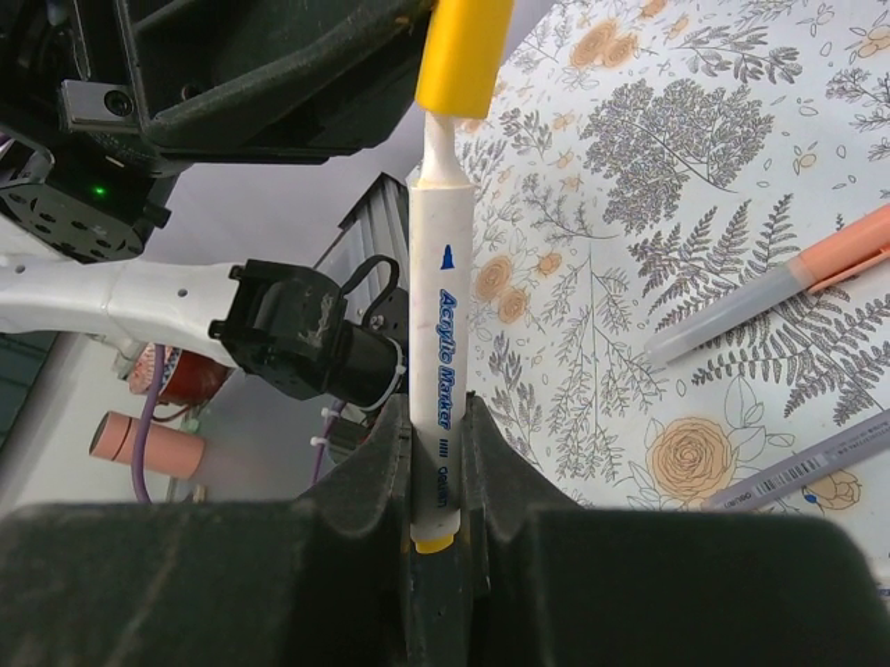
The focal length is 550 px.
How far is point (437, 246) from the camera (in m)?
0.103
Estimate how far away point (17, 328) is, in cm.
40.9
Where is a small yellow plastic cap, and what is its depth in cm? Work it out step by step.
Location: (467, 28)
Edge pixels: (426, 46), (499, 62)
Size in pixels = √((499 − 426)² + (62 − 46)²) = 75 px
Actual size ≈ 1.2 cm
Depth = focal length × actual size / size in pixels = 550 × 1.2 / 75 = 8.8 cm
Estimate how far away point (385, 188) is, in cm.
67.1
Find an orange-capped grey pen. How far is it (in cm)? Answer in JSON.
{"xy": [854, 249], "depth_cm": 21.7}
